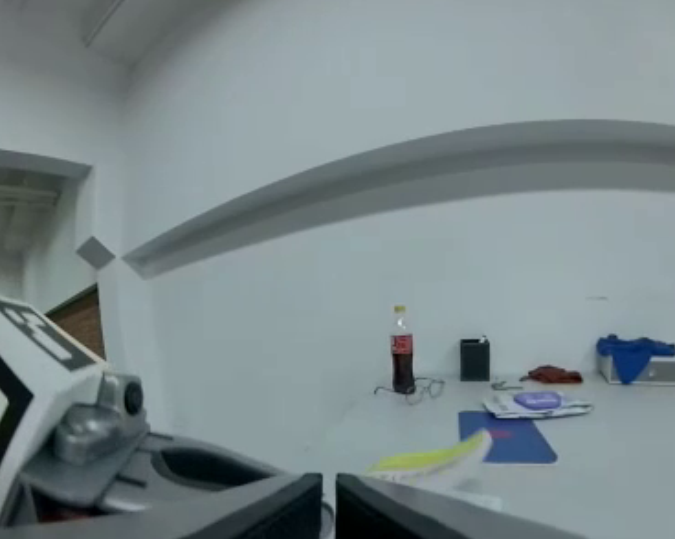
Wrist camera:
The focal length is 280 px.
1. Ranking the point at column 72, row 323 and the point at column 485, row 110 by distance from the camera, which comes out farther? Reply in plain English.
Between the point at column 485, row 110 and the point at column 72, row 323, the one that lies farther from the camera is the point at column 72, row 323.
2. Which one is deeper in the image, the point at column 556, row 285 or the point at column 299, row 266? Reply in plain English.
Comparing the point at column 299, row 266 with the point at column 556, row 285, the object at greater depth is the point at column 299, row 266.
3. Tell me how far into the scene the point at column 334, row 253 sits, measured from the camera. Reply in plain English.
The image puts the point at column 334, row 253 at a depth of 109.9 centimeters.
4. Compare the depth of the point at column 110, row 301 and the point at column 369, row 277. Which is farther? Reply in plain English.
Of the point at column 110, row 301 and the point at column 369, row 277, the one with the larger depth is the point at column 110, row 301.
